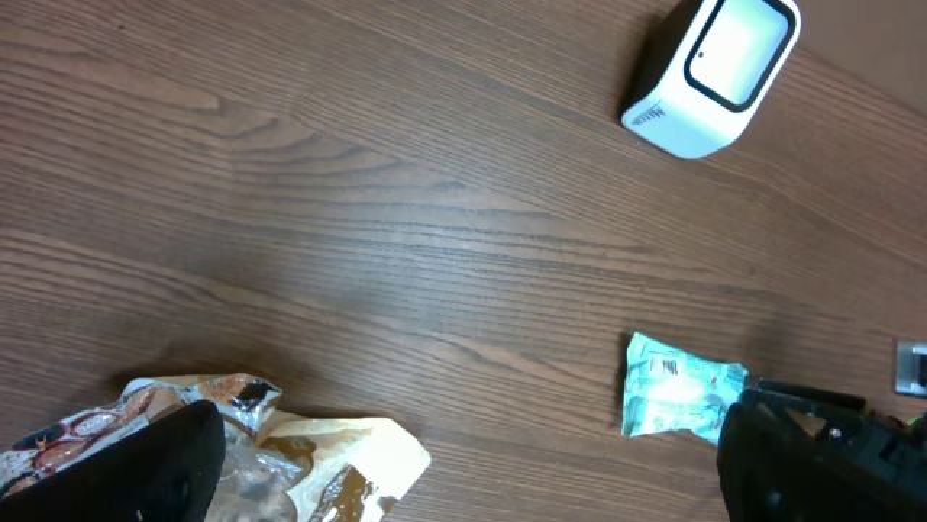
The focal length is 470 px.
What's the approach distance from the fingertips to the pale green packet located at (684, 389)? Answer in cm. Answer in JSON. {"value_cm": 25.6}
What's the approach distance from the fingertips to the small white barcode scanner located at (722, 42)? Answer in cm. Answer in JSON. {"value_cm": 33.1}
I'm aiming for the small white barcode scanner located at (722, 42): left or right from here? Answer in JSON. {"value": "right"}
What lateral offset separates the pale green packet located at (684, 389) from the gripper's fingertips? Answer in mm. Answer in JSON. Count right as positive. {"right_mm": 194}
